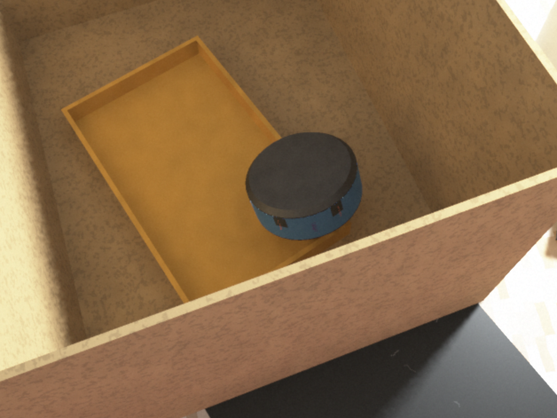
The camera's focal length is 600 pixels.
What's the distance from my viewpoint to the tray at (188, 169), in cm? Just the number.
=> 51.5
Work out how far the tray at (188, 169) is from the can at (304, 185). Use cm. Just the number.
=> 13.2
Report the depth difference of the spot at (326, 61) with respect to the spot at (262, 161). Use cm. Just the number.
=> 10.9
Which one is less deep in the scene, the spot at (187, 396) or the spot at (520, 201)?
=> spot at (520, 201)
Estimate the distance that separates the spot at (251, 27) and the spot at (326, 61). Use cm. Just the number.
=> 8.5
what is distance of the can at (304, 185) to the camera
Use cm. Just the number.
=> 42.8
